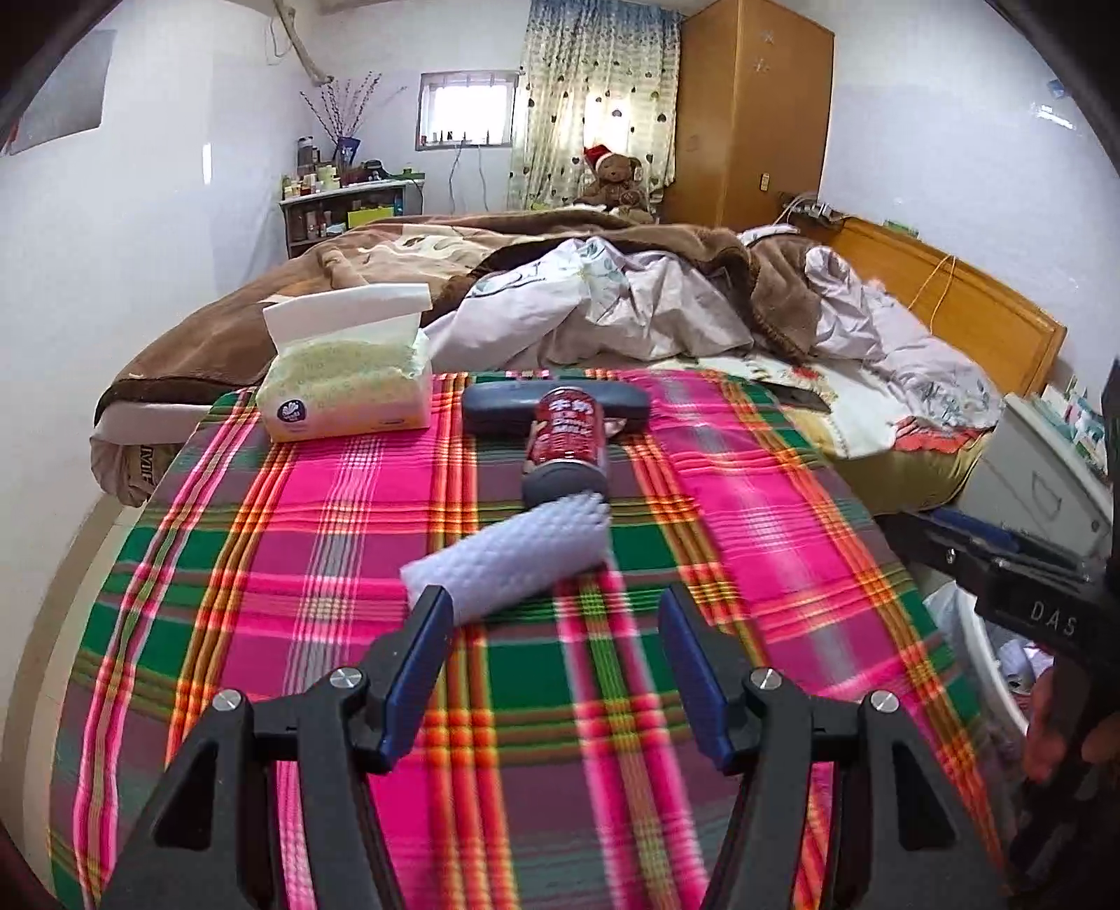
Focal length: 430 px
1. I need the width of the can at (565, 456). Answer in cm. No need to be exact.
4 centimeters wide.
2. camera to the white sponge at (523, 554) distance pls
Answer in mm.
Around 204 millimeters.
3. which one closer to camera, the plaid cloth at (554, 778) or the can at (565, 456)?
The plaid cloth, I think.
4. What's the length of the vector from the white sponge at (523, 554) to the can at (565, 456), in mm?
My estimate is 60 millimeters.
